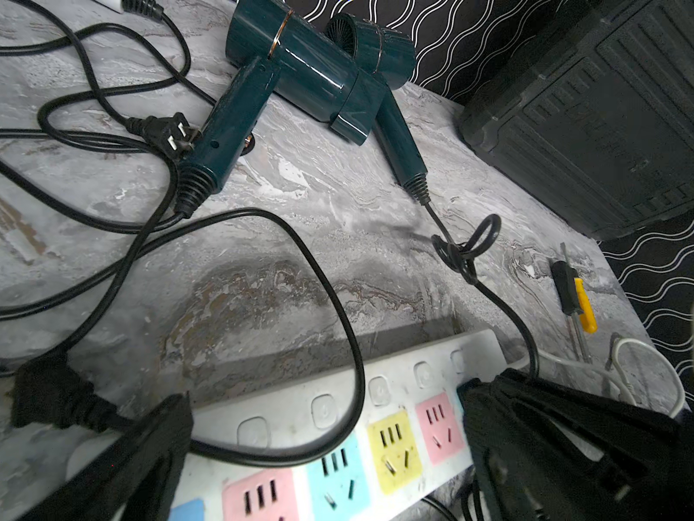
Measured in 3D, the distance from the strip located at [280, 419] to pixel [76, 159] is 20.0 centimeters.
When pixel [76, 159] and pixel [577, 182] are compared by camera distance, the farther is pixel [577, 182].
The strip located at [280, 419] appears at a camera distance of 15.7 centimeters.
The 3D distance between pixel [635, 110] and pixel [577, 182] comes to 11.5 centimeters.
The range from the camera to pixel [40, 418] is 12.2 centimeters.
